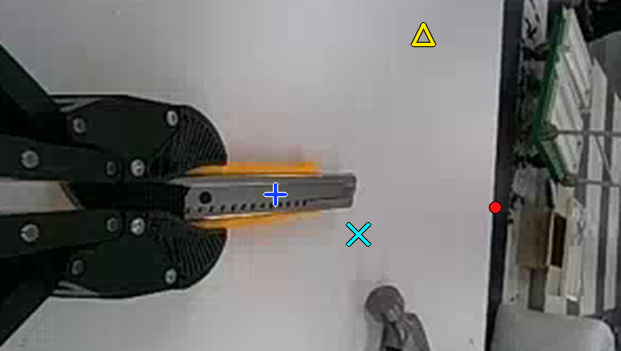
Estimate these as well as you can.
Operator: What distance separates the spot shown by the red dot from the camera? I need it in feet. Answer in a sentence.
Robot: The distance between the lens and the spot shown by the red dot is 7.4 ft.
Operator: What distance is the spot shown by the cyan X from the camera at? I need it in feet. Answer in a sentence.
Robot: From where the picture was taken, the spot shown by the cyan X is about 1.0 ft away.
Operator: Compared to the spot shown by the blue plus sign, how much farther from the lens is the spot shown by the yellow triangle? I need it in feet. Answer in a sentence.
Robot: Relative to the spot shown by the blue plus sign, the spot shown by the yellow triangle is further back by 0.5 ft.
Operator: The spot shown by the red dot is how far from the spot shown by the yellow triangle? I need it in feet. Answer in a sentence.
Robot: The spot shown by the yellow triangle and the spot shown by the red dot sit about 6.8 ft from each other.
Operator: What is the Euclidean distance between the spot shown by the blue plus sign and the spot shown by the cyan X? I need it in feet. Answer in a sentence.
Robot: In the real scene, the spot shown by the blue plus sign and the spot shown by the cyan X are separated by 0.3 ft, point to point.
